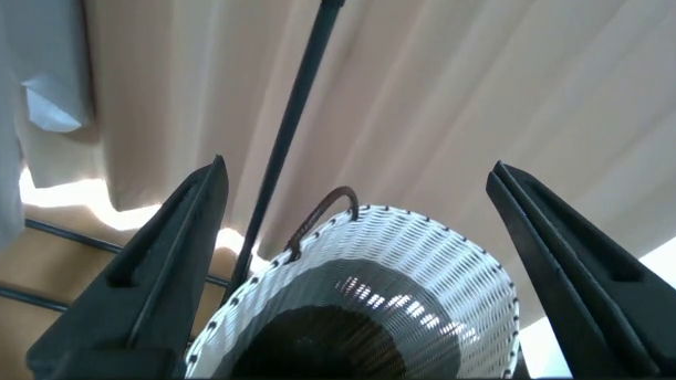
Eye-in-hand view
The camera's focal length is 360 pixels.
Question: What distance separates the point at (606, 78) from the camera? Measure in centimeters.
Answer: 59.5

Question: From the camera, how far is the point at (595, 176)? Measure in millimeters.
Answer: 720

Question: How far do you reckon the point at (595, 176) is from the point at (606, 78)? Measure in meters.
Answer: 0.213

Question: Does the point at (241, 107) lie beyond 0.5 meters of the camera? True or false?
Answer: true

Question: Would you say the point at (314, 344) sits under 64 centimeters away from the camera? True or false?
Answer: false

